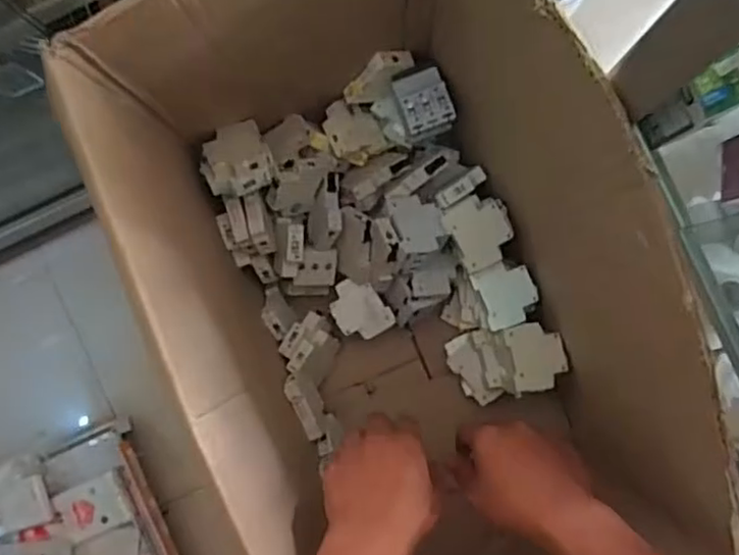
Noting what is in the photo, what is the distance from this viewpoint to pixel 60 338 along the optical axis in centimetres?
181.1

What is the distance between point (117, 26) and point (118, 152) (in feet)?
0.299

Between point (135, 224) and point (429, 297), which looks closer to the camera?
point (135, 224)

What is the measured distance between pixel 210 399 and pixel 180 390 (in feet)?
0.180

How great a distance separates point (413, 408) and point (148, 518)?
0.644m

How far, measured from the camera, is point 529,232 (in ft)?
2.530

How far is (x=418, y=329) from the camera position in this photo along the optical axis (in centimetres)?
89.8

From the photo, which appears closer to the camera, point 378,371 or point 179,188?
point 179,188

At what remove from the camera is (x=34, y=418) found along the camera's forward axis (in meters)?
1.830

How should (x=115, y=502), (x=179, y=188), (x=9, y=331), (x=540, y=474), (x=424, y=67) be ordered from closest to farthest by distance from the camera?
(x=540, y=474), (x=179, y=188), (x=424, y=67), (x=115, y=502), (x=9, y=331)

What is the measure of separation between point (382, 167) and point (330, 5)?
0.242 m

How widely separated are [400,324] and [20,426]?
1446mm

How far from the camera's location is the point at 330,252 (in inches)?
32.52

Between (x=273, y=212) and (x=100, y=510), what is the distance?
743 millimetres

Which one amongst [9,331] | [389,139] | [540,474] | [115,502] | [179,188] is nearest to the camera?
[540,474]

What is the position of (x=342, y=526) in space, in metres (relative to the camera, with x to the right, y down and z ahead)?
(-0.019, 0.178, 0.461)

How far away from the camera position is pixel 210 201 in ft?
2.543

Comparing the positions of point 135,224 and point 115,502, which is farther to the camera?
point 115,502

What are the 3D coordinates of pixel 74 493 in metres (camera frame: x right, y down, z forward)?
(-0.559, 0.409, 1.224)

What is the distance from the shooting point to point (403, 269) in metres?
0.786

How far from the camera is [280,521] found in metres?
0.527

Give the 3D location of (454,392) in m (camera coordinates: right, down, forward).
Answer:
(0.114, 0.156, 0.887)

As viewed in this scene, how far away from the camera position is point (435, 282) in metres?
0.819
